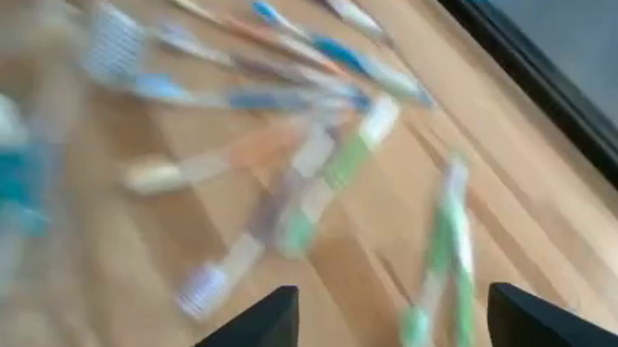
[request] Starting at the blue-and-white toothbrush at (397,82) in the picture, which horizontal direction leads toward the green toothbrush at (296,233), left or right?
[reply] left
[request] When the blue-and-white toothbrush at (397,82) and the green toothbrush at (296,233) are slid together sideways, which edge of the blue-and-white toothbrush at (397,82) makes contact, right or left?
[reply] left
